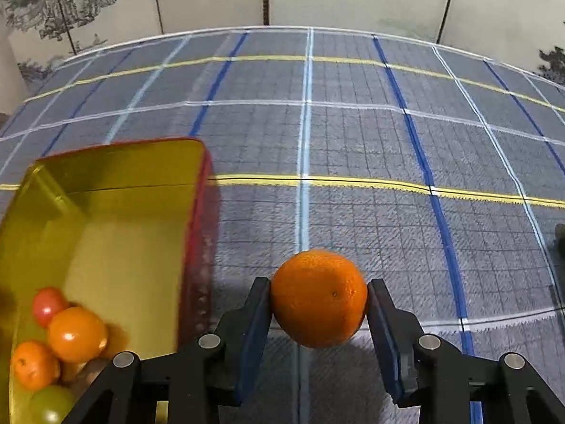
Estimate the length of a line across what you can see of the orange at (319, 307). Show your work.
Actual size ≈ 3.9 cm
Edge pixels: (313, 249), (324, 347)
Size in the image = √((324 - 313)² + (347 - 249)²) = 99 px
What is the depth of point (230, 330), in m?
0.08
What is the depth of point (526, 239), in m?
0.20
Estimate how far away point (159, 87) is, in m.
0.30
